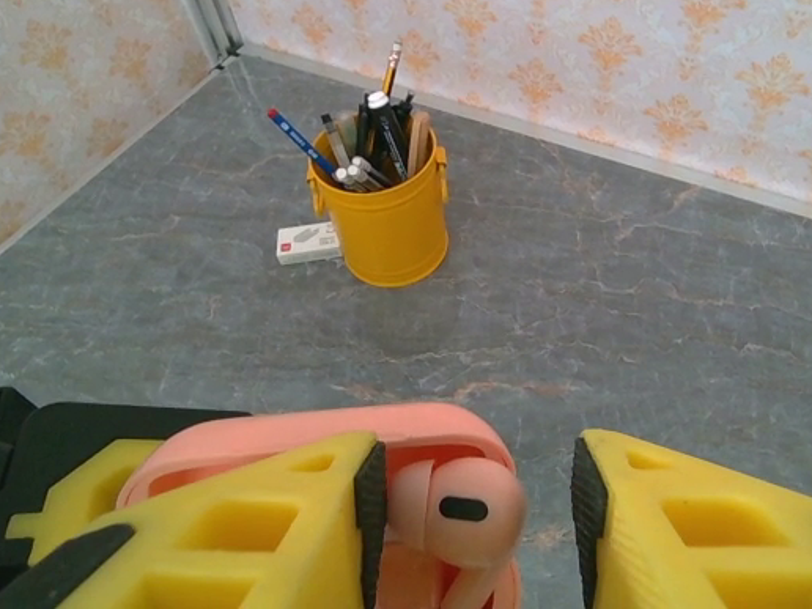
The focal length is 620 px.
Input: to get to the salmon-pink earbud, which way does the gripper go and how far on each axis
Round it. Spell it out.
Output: Left: zero centimetres, down: one centimetre, back: zero centimetres.
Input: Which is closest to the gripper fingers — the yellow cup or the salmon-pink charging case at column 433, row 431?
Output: The salmon-pink charging case.
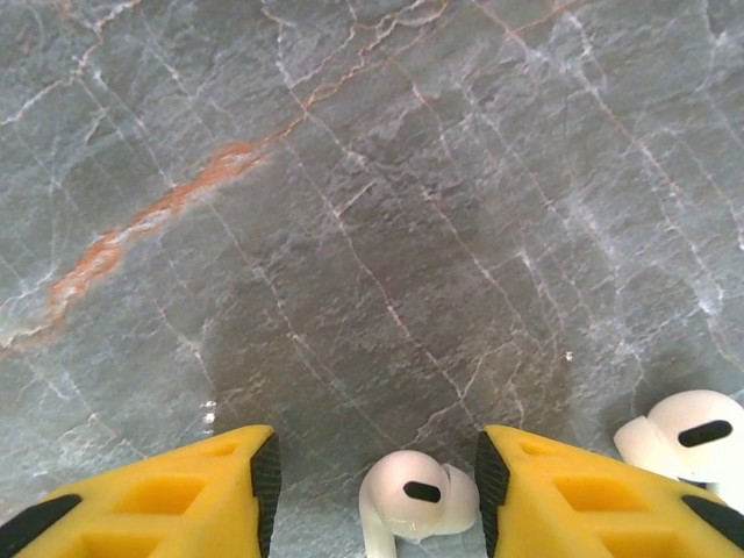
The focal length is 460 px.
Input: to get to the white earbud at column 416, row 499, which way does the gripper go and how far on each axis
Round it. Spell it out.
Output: Right: one centimetre, down: zero centimetres, back: one centimetre.
